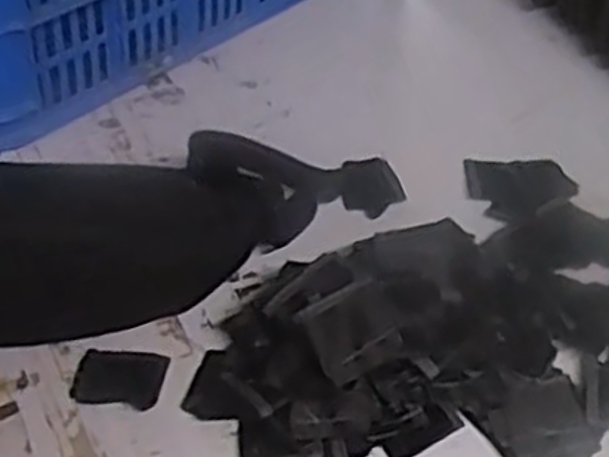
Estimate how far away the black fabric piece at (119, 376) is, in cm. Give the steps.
Edges: (73, 374), (163, 383)
Actual size ≈ 5.6 cm
Size in the image = sqrt((163 - 73)^2 + (383 - 374)^2) = 90 px
Focal length ≈ 930 px
Depth = focal length * actual size / size in the image = 930 * 5.6 / 90 = 57.9 cm
